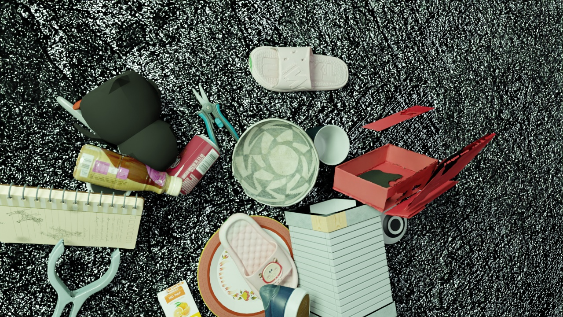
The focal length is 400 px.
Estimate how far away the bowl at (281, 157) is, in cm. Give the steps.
Edge pixels: (275, 118), (275, 206)
Physical span across the line of sight ≈ 18.3 cm
Span in the image = 206 - 118 = 88 px
Distance = focal length · physical span / span in the image = 400 · 18.3 / 88 = 83.2 cm
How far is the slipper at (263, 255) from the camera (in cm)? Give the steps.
Edge pixels: (241, 213), (289, 287)
Physical span across the line of sight ≈ 18.1 cm
Span in the image = √((289 - 241)² + (287 - 213)²) = 88 px
Distance = focal length · physical span / span in the image = 400 · 18.1 / 88 = 82.3 cm
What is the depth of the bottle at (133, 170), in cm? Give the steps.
Edge pixels: (77, 160), (181, 187)
Physical span across the line of sight ≈ 17.9 cm
Span in the image = √((181 - 77)² + (187 - 160)²) = 107 px
Distance = focal length · physical span / span in the image = 400 · 17.9 / 107 = 66.9 cm
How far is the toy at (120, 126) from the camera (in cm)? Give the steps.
Edge pixels: (79, 105), (178, 152)
Physical span across the line of sight ≈ 19.4 cm
Span in the image = √((178 - 79)² + (152 - 105)²) = 110 px
Distance = focal length · physical span / span in the image = 400 · 19.4 / 110 = 70.5 cm
